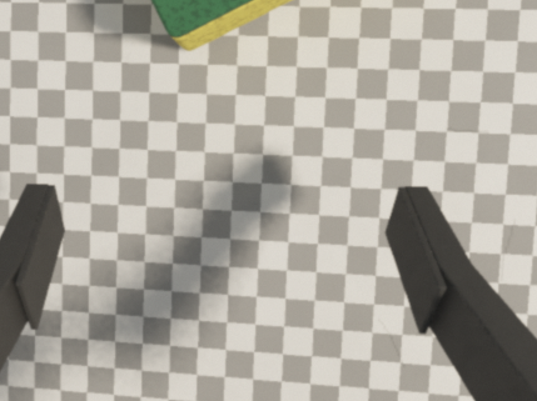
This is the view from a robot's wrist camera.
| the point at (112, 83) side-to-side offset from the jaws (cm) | 4.0 to the left |
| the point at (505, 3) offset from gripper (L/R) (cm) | 9.4 to the right |
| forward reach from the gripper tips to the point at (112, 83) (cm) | 6.1 |
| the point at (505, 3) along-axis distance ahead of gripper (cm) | 6.7 |
